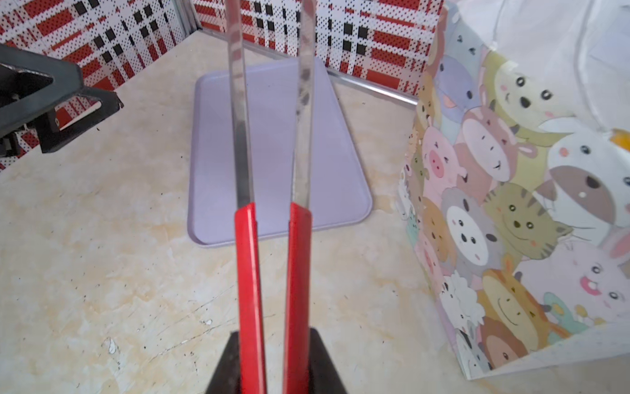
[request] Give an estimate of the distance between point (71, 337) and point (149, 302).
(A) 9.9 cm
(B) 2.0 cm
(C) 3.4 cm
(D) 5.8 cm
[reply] A
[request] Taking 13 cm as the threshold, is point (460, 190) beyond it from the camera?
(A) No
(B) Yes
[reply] B
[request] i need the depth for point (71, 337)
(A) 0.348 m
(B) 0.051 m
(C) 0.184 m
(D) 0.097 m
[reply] A
